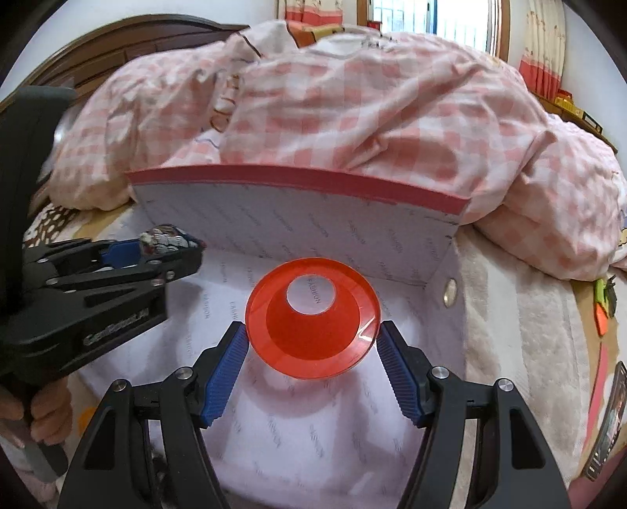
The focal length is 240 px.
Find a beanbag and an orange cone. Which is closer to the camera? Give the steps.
Beanbag: at (164, 238), depth ~ 13.7 cm
Orange cone: at (313, 332), depth ~ 11.5 cm
Comparison: 11.5 < 13.7
Closer: orange cone
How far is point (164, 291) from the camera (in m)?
0.091
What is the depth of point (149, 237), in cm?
12.8
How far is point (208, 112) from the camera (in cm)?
23.9
